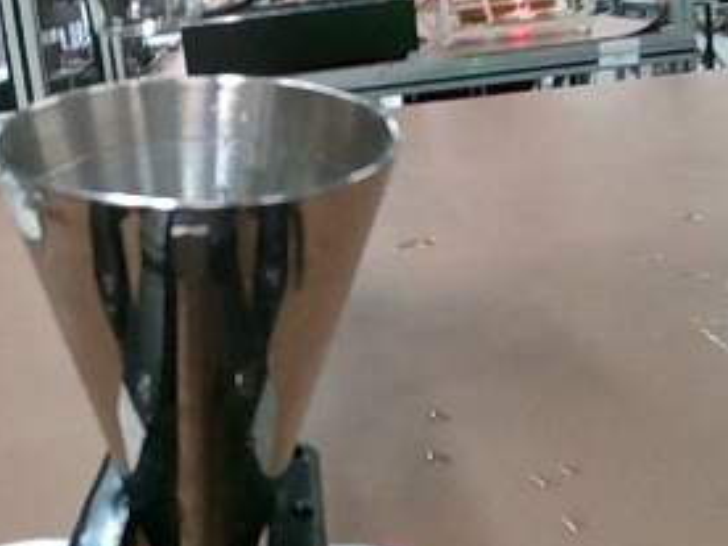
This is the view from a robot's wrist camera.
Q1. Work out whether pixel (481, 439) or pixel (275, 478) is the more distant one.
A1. Pixel (481, 439).

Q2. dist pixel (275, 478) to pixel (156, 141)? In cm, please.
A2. 4.4 cm.

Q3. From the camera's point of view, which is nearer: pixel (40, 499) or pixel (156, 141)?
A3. Pixel (156, 141).

